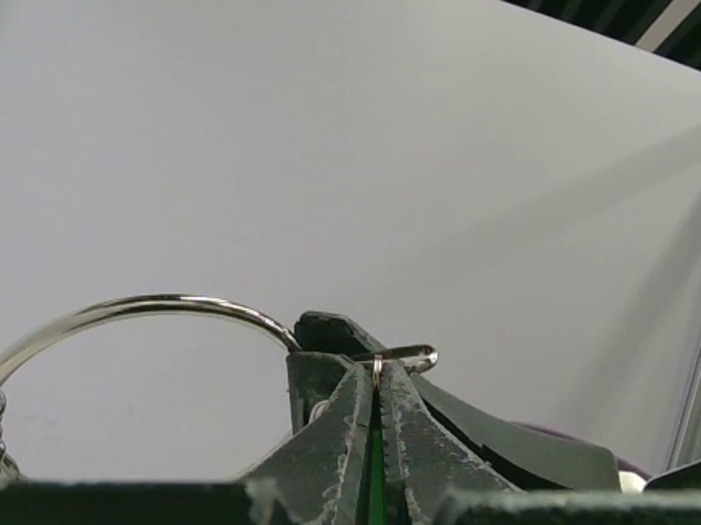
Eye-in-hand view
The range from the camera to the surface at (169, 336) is 30.1 inches.
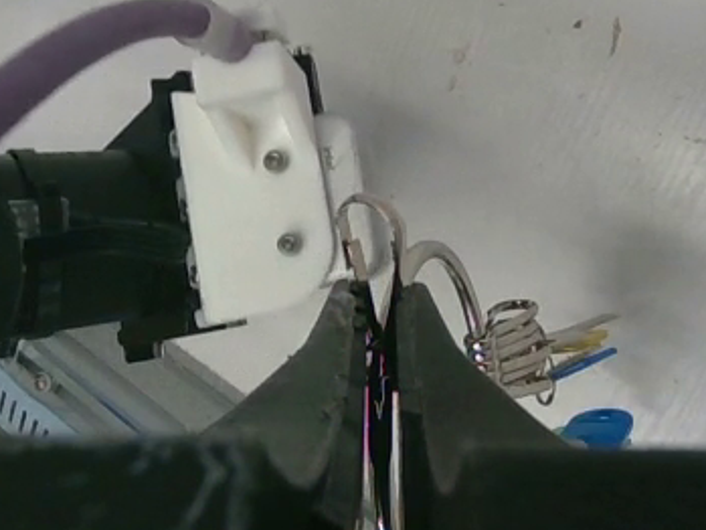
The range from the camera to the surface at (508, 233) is 13.3 inches.
